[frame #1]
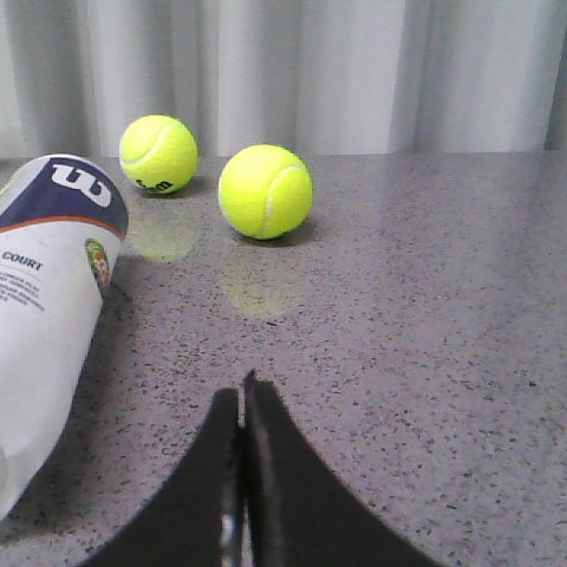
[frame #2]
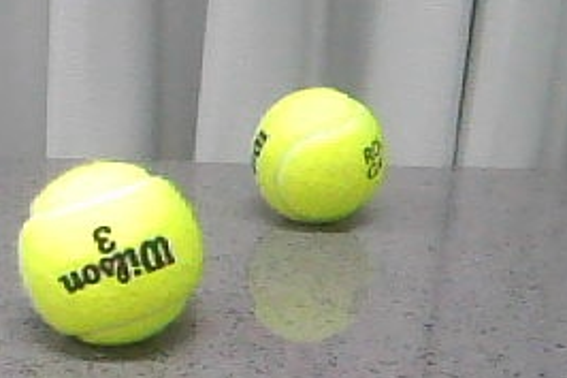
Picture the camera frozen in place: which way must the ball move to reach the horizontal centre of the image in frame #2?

right

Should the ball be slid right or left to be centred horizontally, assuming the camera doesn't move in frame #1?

right

